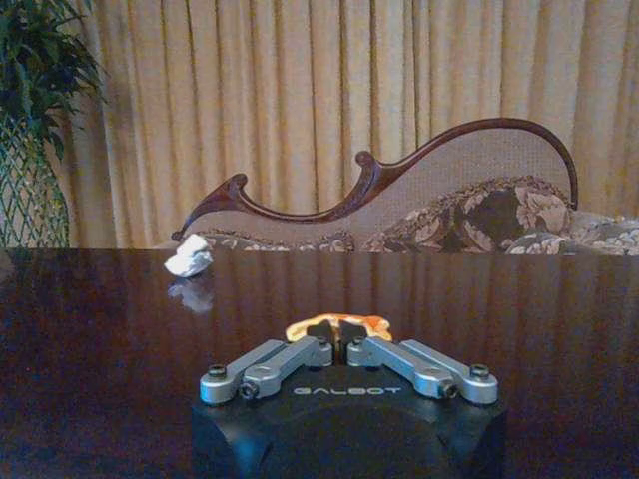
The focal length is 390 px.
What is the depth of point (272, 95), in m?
2.148
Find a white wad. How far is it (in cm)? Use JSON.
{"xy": [188, 256], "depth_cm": 39.6}
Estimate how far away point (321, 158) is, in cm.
217.5
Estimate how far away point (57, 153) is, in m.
1.932
